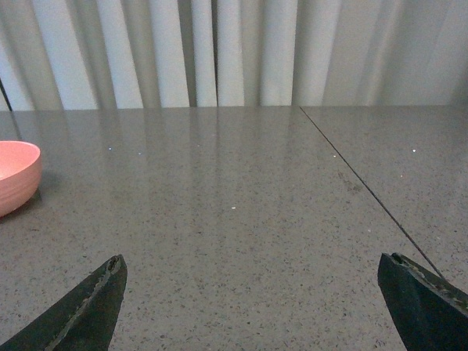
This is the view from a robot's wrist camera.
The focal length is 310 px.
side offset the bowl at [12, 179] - 22 cm to the left
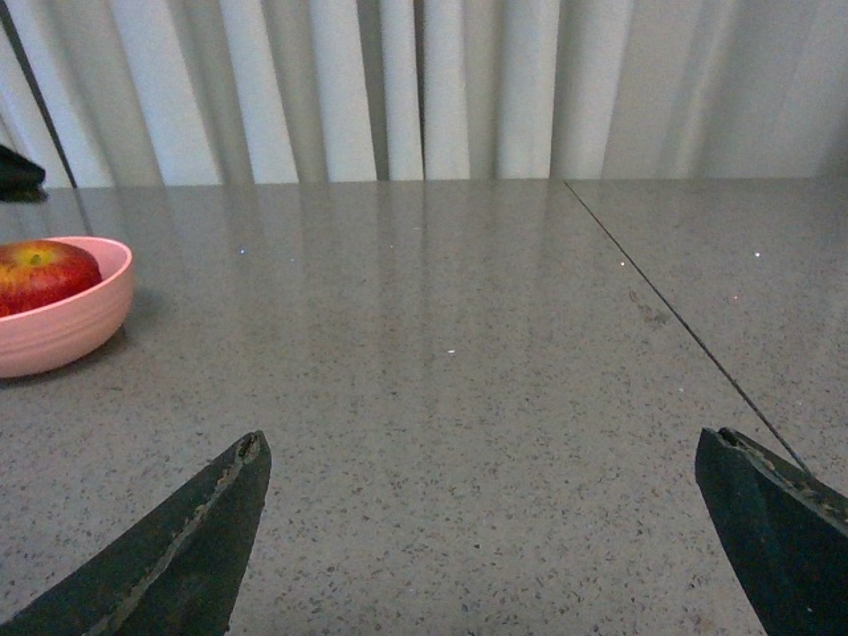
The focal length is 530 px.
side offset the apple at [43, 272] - 25 cm to the left
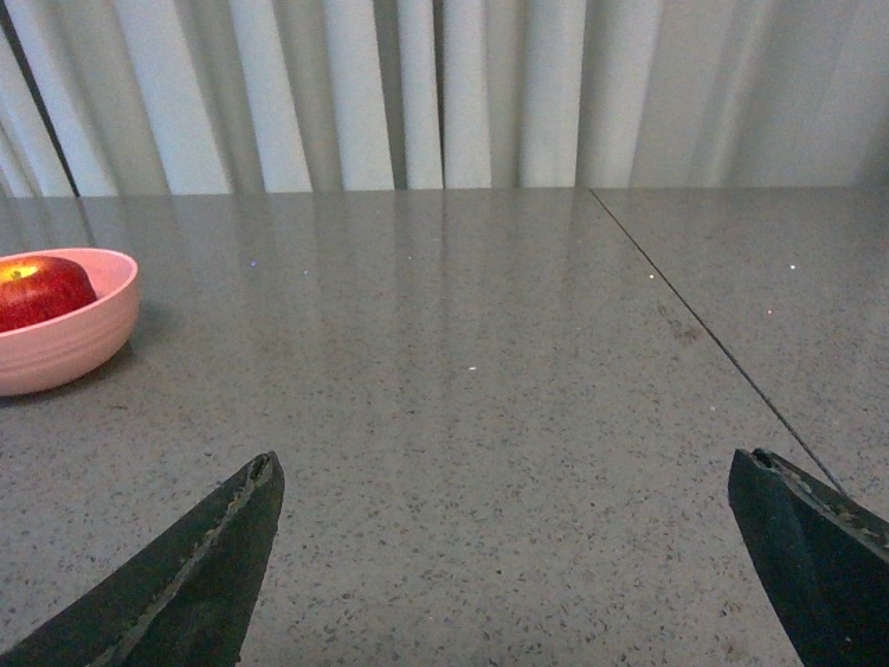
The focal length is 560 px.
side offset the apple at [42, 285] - 25 cm to the left
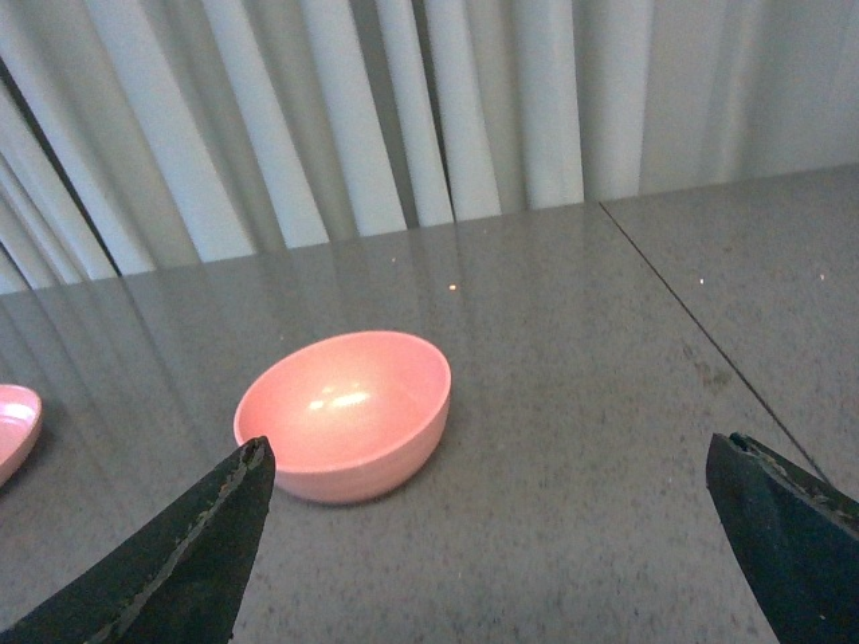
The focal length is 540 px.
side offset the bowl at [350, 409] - 7 cm to the left
